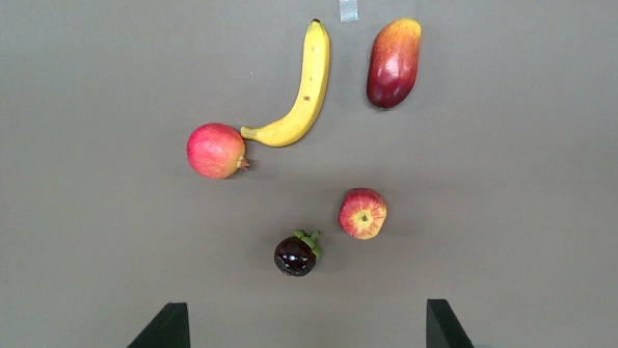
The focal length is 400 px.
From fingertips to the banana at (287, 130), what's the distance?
About 40.7 centimeters.
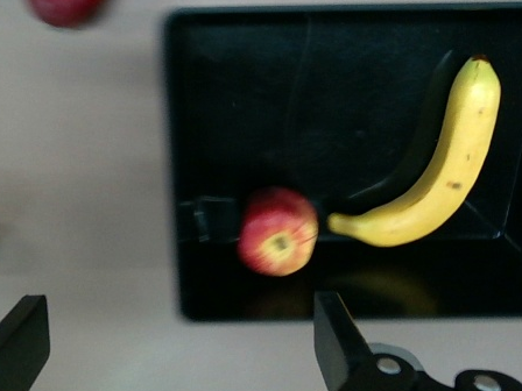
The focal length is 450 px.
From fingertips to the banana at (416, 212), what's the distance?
About 29.6 centimeters.
